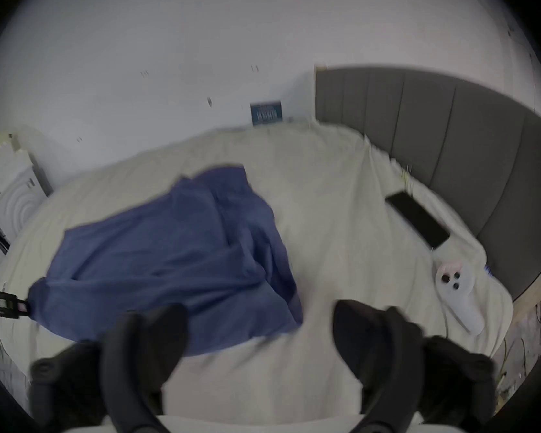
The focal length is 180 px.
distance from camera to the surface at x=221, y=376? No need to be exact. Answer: 15 centimeters.
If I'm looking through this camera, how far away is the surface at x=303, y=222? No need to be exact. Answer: 31 centimeters.
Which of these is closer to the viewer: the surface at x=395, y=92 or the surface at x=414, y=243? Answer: The surface at x=414, y=243.
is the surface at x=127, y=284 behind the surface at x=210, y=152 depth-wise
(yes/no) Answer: No.
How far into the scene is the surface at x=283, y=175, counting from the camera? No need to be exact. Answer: 43 centimeters.
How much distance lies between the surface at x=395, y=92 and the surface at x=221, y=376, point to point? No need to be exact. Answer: 66 centimeters.
